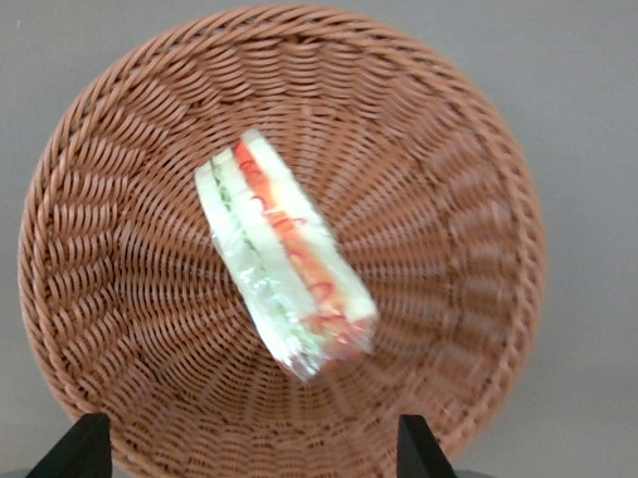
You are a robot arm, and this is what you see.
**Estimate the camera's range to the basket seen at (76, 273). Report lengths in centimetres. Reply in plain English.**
The basket seen at (76, 273) sits 28.7 cm from the camera.

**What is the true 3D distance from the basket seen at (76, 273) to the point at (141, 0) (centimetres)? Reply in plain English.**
Taking depth into account, the basket seen at (76, 273) and the point at (141, 0) are 17.5 cm apart.

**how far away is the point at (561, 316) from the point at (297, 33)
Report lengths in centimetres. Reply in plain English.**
Straight-line distance, the point at (297, 33) to the point at (561, 316): 25.2 cm.

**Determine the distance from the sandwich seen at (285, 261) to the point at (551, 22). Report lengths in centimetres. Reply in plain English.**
The sandwich seen at (285, 261) and the point at (551, 22) sit about 24.1 cm from each other.

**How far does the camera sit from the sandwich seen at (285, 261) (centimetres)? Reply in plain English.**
In this image, the depth of the sandwich seen at (285, 261) is roughly 21.4 cm.

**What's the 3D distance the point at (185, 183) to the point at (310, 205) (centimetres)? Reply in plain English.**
The Euclidean distance from the point at (185, 183) to the point at (310, 205) measures 11.2 cm.

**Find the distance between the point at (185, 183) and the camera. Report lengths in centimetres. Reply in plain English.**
The estimated depth of the point at (185, 183) from the camera is 31.3 cm.

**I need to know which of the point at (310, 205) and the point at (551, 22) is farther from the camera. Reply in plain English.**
Of the point at (310, 205) and the point at (551, 22), the more remote from the camera is the point at (551, 22).

